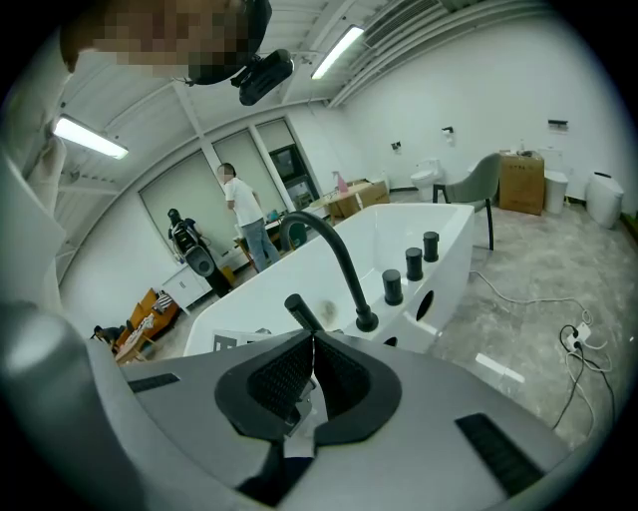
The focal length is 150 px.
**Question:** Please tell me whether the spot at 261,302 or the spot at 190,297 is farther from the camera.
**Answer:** spot at 190,297

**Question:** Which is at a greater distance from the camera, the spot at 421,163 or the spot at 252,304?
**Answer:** spot at 421,163

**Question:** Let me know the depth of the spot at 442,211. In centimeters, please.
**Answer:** 63.5

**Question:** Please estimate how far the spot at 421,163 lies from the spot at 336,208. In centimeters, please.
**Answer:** 173.1

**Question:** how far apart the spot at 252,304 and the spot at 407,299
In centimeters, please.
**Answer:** 77.5

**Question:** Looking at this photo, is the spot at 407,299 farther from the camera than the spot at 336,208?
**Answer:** no

